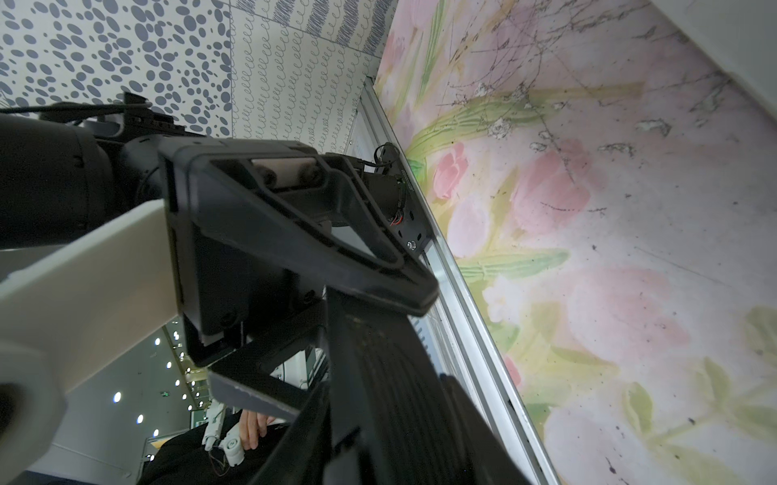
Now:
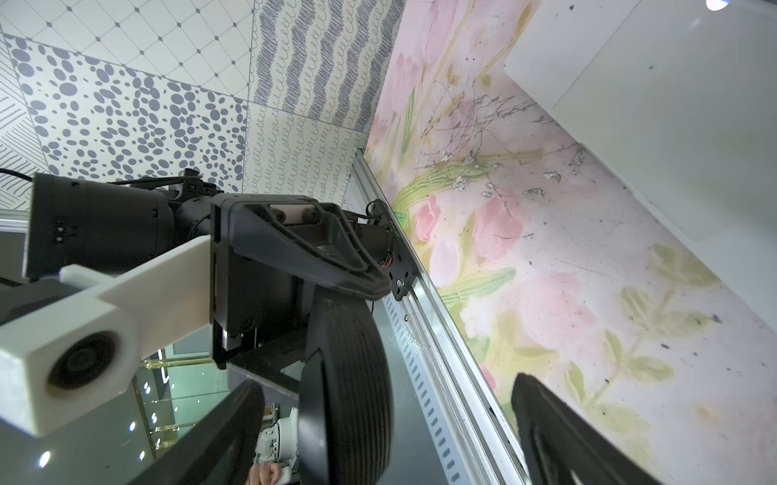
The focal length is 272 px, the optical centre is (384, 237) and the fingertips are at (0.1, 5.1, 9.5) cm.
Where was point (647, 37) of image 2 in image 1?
out of view
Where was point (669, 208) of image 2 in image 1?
out of view
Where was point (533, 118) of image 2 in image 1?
[636, 31]
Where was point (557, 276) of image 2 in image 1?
[635, 272]
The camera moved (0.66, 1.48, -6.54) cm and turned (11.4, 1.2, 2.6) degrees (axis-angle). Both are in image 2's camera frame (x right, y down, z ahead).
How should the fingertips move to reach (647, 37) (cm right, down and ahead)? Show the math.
In image 1: out of view, so can't triangulate
Depth by eye ≈ 17.7 cm
Right of the camera ≈ 17.2 cm
Down from the camera ≈ -12.1 cm
From the fingertips = (right, down, depth) - fingertips = (17.2, -12.1, 17.7) - (0.1, 5.1, 9.5) = (17.1, -17.2, 8.2) cm
Between the fingers? no
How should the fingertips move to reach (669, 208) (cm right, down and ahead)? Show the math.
In image 1: out of view, so can't triangulate
Depth by eye ≈ 16.2 cm
Right of the camera = (x - centre x) * depth / focal length = (669 - 384) * 16.2 / 272 = 17.0 cm
Down from the camera = (y - centre y) * depth / focal length = (208 - 237) * 16.2 / 272 = -1.7 cm
From the fingertips = (right, down, depth) - fingertips = (17.0, -1.7, 16.2) - (0.1, 5.1, 9.5) = (16.9, -6.8, 6.7) cm
Between the fingers? no
